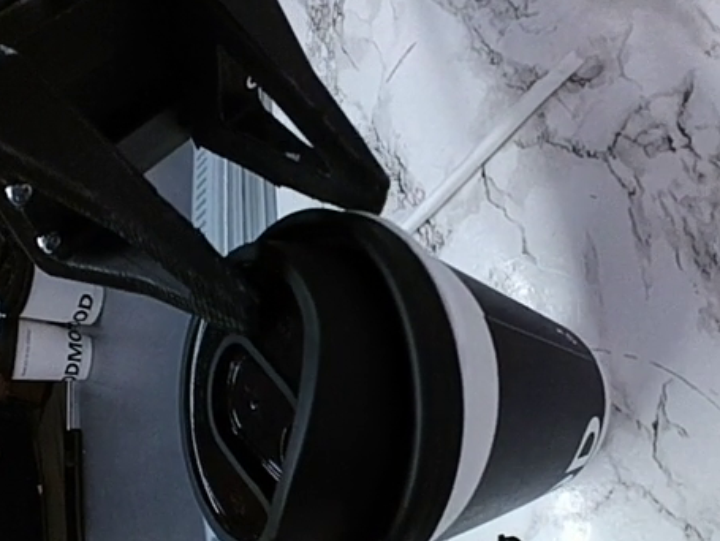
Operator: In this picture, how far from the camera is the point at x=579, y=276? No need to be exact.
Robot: 8 in
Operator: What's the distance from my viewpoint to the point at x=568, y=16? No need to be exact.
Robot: 9 in
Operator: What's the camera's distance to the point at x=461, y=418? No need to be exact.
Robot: 4 in
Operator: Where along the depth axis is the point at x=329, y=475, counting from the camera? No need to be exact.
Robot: 3 in
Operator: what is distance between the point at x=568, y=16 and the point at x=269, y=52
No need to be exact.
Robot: 7 in
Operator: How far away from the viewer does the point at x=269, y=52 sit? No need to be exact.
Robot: 5 in
